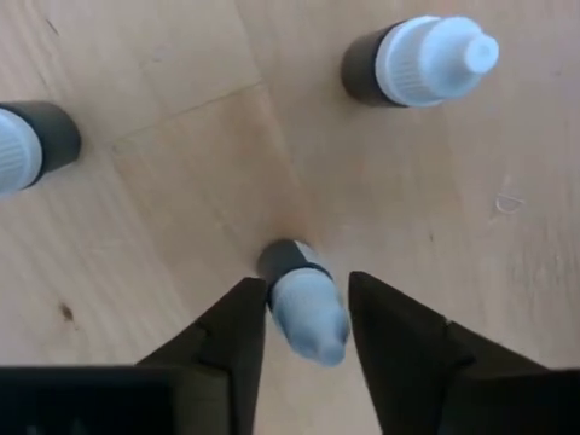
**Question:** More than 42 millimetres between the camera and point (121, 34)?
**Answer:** yes

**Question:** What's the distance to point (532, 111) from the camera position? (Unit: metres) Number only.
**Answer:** 0.116

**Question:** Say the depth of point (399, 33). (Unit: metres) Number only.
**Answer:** 0.076

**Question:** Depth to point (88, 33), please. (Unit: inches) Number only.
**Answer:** 3.6

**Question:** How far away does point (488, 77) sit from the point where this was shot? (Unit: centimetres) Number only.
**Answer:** 11.1

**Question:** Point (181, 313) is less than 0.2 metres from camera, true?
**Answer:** yes

